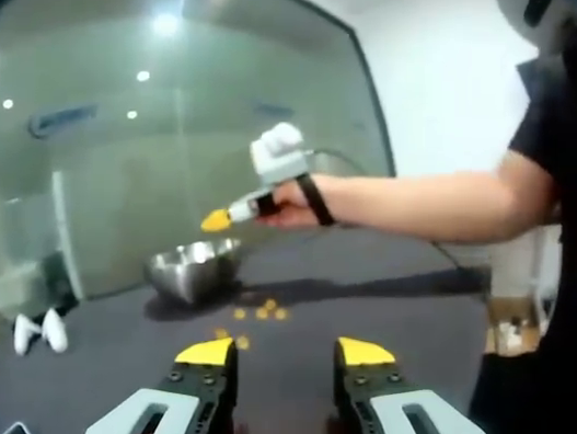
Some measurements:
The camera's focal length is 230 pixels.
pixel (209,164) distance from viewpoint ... 0.719 meters
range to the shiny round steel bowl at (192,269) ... 0.314 meters
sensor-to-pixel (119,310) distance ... 0.354 meters
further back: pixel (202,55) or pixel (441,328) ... pixel (202,55)
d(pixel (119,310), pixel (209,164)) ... 0.519 meters
